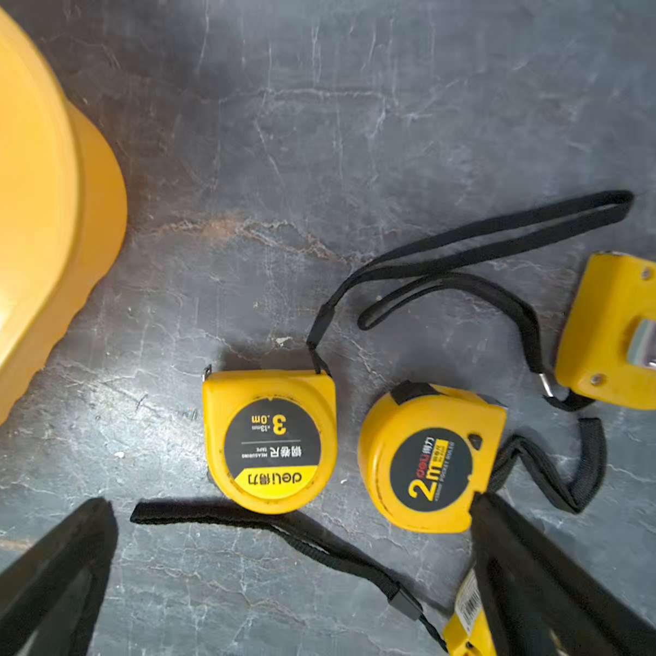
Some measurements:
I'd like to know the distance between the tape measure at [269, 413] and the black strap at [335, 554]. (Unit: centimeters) roughly 9.0 centimeters
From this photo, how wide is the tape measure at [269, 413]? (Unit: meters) roughly 0.052 meters
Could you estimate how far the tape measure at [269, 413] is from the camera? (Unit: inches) roughly 5.7 inches
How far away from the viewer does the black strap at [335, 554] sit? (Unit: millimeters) roughly 184 millimeters
